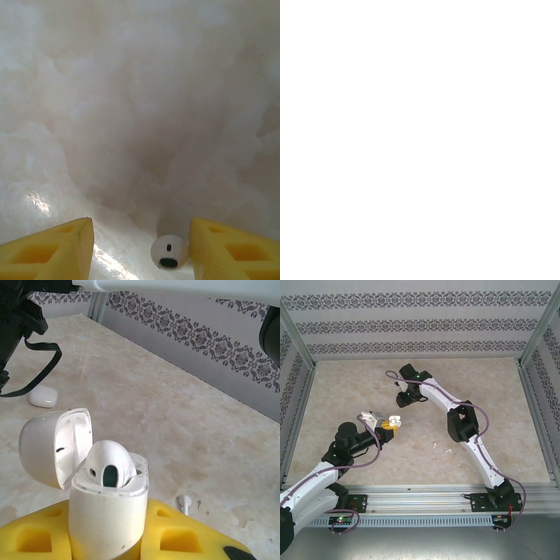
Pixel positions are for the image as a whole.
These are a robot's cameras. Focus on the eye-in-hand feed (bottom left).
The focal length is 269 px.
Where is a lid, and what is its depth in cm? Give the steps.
Location: (54, 447)
Edges: (53, 411), (59, 488)
Apparent size = √((59 - 53)² + (488 - 411)²) = 77 px
Physical size ≈ 2.3 cm
Depth = focal length · physical size / apparent size = 269 · 2.3 / 77 = 8.0 cm
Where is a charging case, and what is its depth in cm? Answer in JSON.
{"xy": [108, 515], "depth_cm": 6.2}
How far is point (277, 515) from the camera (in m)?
0.384
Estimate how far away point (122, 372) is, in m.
0.609
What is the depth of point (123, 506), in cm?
6.2
